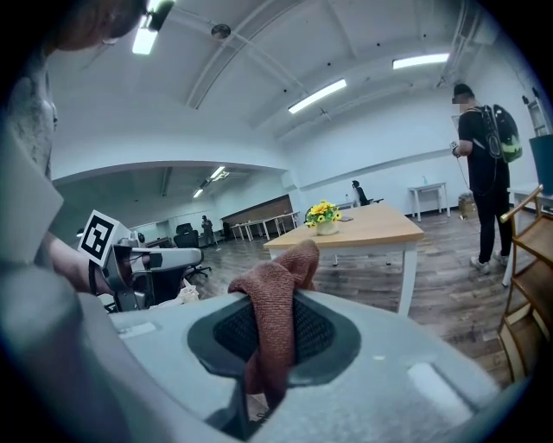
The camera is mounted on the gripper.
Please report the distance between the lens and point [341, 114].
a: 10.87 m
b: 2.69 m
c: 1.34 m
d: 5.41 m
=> b
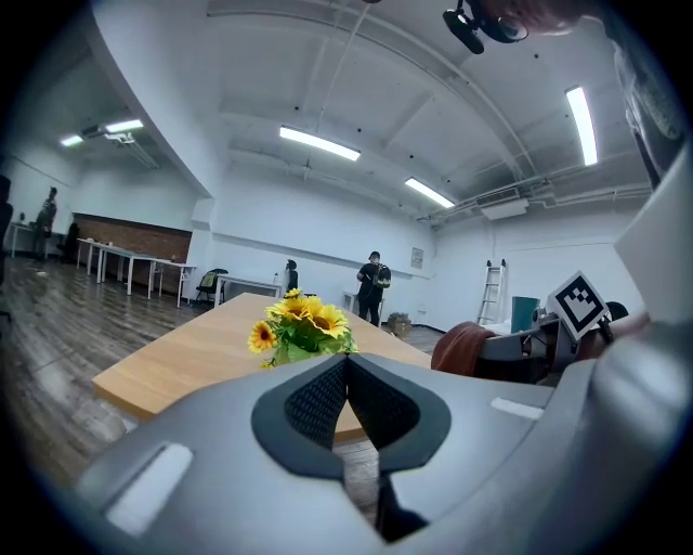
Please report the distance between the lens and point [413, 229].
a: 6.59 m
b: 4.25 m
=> b
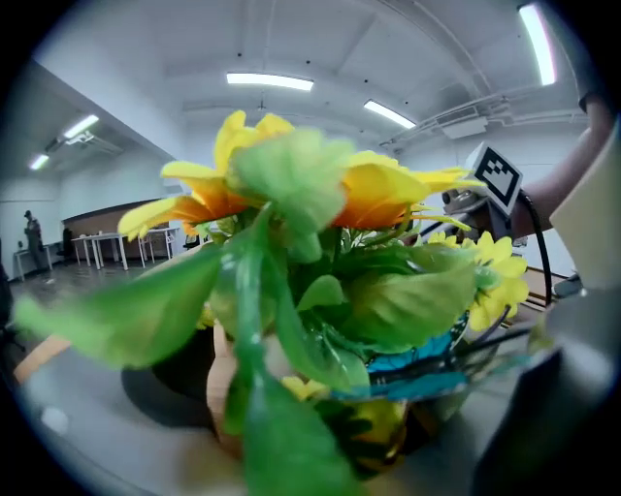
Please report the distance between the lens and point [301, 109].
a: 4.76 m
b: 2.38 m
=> b
